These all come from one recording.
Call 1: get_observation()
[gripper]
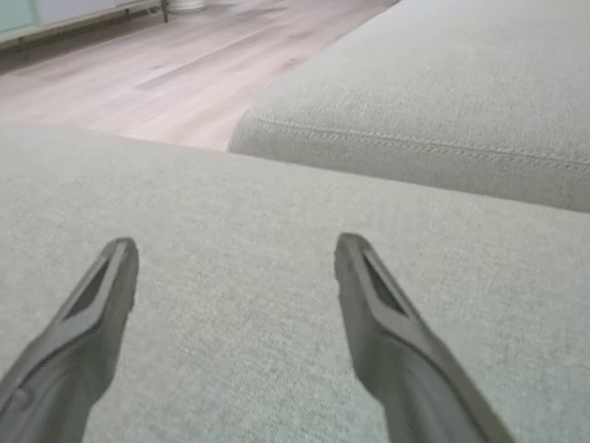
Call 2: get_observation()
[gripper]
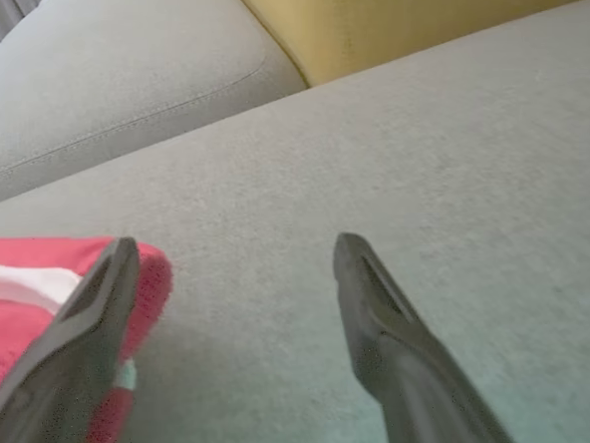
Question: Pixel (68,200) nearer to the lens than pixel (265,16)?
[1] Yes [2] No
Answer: [1]

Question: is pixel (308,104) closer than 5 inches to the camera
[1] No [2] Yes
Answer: [1]

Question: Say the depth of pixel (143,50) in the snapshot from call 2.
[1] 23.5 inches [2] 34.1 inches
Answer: [1]

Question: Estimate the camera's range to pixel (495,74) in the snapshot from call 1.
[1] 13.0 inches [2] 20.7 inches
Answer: [2]

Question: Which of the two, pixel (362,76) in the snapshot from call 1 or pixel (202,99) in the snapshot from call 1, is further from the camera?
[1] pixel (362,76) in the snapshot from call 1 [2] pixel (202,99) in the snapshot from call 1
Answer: [2]

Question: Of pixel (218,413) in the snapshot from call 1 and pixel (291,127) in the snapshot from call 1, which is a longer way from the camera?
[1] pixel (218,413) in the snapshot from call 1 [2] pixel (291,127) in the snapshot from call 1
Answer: [2]

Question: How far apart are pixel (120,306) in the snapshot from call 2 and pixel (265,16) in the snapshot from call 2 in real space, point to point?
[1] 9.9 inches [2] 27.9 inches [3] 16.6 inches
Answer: [2]

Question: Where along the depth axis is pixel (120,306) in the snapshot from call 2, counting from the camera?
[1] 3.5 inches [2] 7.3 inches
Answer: [1]

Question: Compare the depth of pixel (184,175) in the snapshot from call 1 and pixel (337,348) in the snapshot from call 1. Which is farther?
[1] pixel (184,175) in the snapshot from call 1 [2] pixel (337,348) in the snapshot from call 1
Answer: [1]

